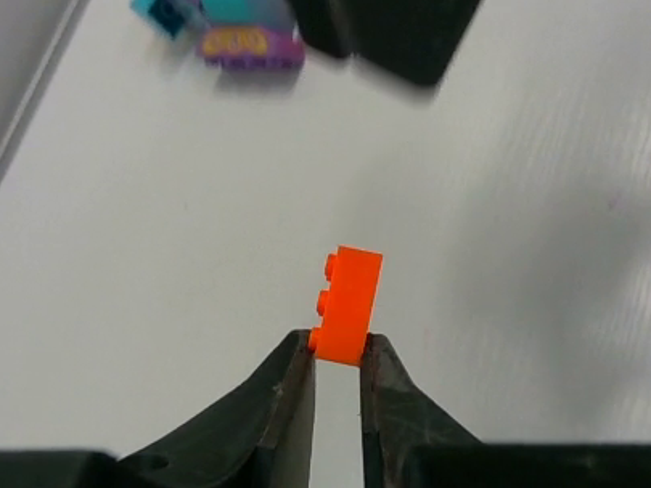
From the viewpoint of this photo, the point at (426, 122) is 35.4 cm away.
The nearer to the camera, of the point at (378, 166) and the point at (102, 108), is the point at (378, 166).
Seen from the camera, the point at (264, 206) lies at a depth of 38.3 cm.
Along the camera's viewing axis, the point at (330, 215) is 36.0 cm out.
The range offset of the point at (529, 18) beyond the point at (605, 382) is 8.0 cm.
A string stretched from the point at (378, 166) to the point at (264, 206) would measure 7.4 cm.
